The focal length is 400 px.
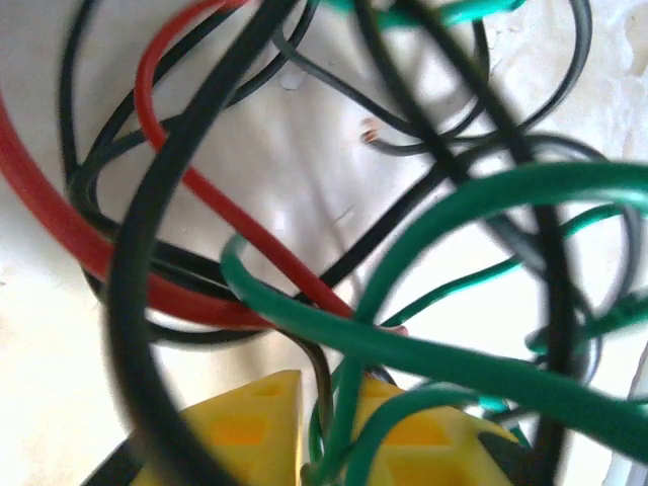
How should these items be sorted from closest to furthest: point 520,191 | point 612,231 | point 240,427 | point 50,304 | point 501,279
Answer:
point 520,191 → point 240,427 → point 50,304 → point 501,279 → point 612,231

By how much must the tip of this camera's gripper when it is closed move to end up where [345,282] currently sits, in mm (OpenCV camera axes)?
(8, -23, 28)

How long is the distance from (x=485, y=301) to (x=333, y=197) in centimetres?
6.9

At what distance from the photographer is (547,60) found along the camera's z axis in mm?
157

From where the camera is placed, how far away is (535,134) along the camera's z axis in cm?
15.2

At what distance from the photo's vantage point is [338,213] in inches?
4.77

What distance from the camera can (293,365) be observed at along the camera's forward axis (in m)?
0.12

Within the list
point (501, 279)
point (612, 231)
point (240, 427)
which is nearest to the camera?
point (240, 427)

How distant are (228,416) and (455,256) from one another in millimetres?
96

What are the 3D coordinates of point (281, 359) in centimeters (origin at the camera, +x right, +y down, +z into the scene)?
(-1.0, 3.2, 11.4)

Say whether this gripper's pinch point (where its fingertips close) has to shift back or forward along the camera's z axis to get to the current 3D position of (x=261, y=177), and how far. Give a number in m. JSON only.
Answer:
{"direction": "forward", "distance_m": 0.019}

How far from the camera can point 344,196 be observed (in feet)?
0.40

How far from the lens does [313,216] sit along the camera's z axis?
4.64 inches

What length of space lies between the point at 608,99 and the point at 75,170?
0.20 meters

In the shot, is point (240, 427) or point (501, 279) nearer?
point (240, 427)

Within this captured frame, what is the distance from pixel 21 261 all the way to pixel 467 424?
0.10 m

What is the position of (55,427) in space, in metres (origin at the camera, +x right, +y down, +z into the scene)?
(-0.061, 0.042, 0.092)

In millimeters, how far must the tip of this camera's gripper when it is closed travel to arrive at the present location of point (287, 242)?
42

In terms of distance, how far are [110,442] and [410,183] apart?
11.2 cm

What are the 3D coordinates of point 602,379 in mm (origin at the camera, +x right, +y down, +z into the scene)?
(121, 56, 167)

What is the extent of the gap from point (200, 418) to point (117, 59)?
8.8 cm

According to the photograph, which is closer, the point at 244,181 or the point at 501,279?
the point at 244,181

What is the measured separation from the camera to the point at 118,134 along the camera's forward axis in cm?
9.8

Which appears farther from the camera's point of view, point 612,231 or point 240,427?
point 612,231

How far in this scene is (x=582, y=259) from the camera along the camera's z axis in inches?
6.42

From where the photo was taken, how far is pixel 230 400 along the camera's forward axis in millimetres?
75

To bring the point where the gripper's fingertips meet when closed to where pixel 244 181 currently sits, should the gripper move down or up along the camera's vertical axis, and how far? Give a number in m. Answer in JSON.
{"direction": "up", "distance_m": 0.052}
